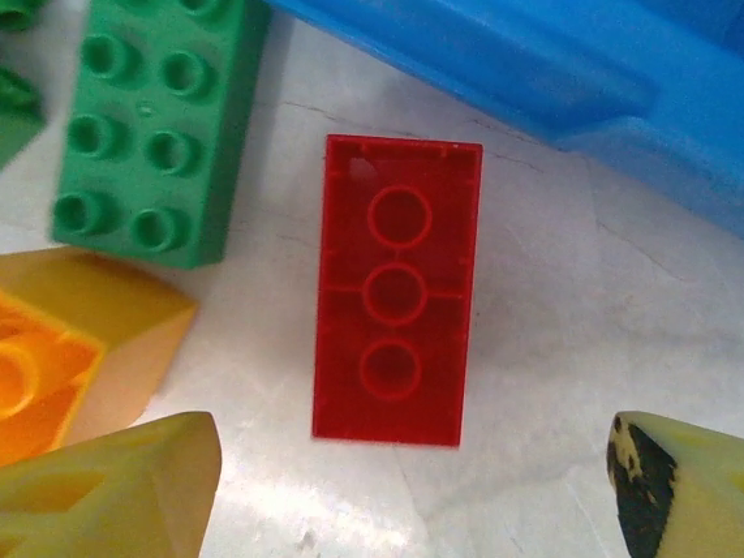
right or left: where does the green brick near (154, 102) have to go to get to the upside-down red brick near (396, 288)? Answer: Right.
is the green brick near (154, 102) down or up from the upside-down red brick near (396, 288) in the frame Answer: Up.
